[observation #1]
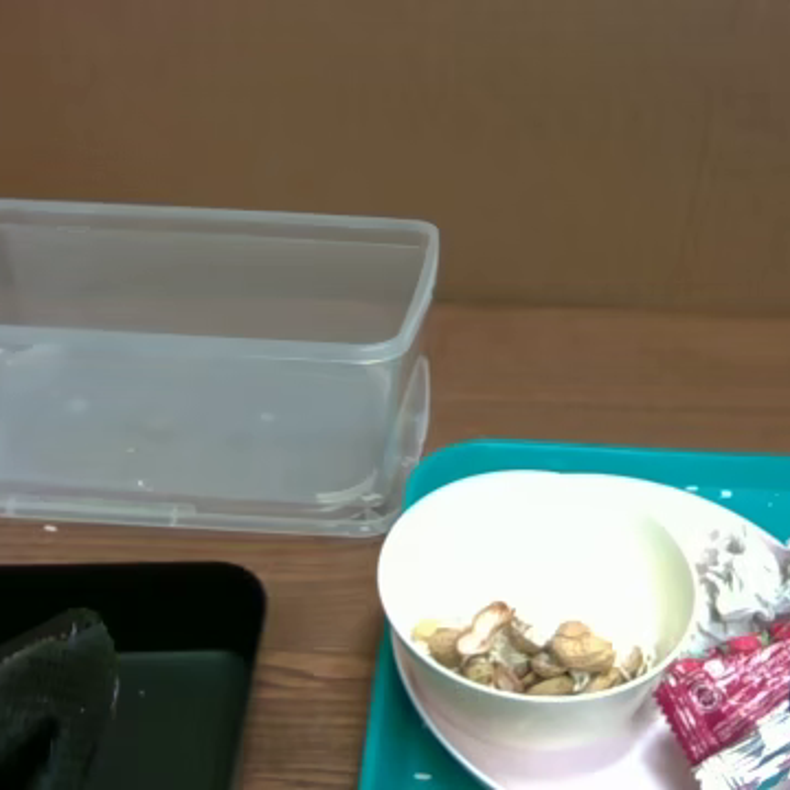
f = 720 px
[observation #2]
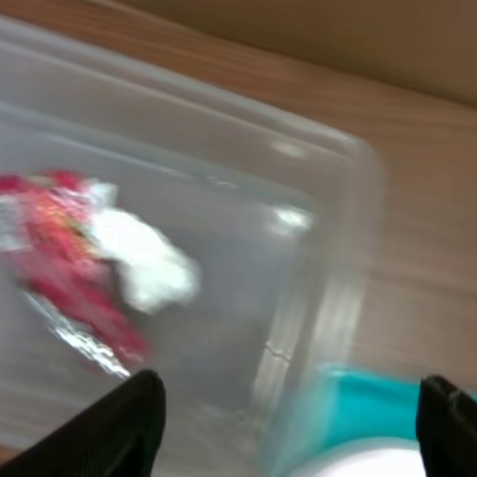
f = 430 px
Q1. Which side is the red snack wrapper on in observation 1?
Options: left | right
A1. right

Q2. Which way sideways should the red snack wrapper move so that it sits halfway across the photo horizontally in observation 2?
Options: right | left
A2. right

